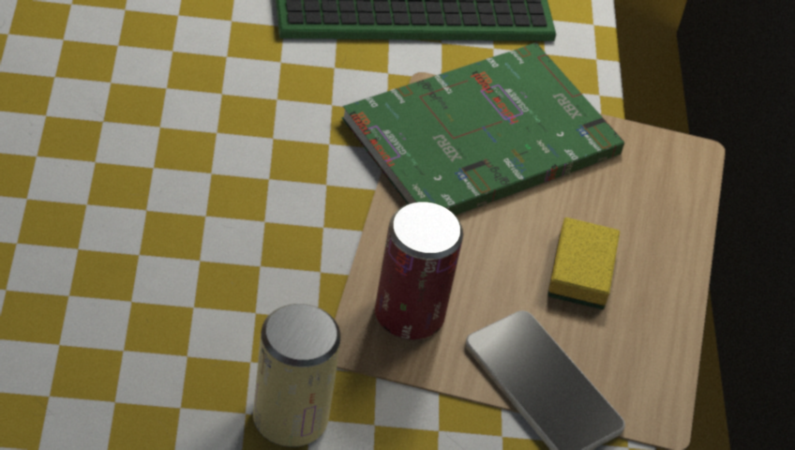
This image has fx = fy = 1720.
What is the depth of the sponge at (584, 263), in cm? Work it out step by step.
Real size: about 5.6 cm
Opposite edges: (555, 257), (613, 269)
Apparent size = sqrt((613 - 555)^2 + (269 - 257)^2) = 59 px
Distance = focal length * real size / apparent size = 1720 * 5.6 / 59 = 163.3 cm
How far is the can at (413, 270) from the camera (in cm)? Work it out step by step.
Real size: about 6.4 cm
Opposite edges: (382, 264), (453, 278)
Apparent size = sqrt((453 - 382)^2 + (278 - 264)^2) = 72 px
Distance = focal length * real size / apparent size = 1720 * 6.4 / 72 = 152.9 cm
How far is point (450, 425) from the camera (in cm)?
151.8
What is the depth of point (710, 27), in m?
2.852
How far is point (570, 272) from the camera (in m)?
1.618
